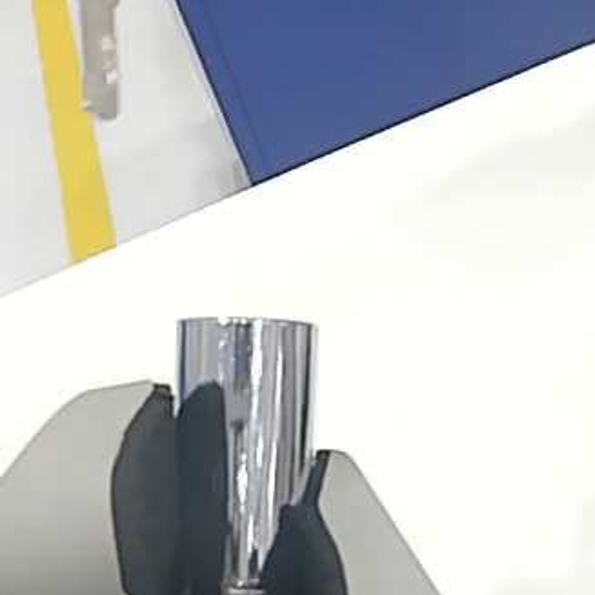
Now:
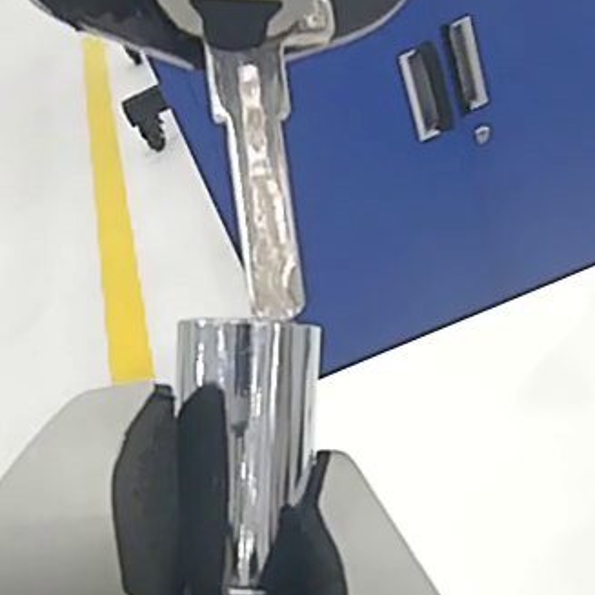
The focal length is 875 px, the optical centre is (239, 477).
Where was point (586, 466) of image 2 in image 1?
[537, 243]
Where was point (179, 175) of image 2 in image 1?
out of view
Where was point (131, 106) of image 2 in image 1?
out of view
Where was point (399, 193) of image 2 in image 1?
out of view
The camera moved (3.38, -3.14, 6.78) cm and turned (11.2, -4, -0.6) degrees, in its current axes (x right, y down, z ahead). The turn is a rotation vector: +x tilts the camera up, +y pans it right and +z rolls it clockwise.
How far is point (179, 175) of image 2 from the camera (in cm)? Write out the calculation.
Same point in image 1: out of view, so can't triangulate
Depth by eye ~ 241.1 cm
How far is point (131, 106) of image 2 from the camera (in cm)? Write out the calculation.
Same point in image 1: out of view, so can't triangulate
Depth by eye ~ 251.9 cm
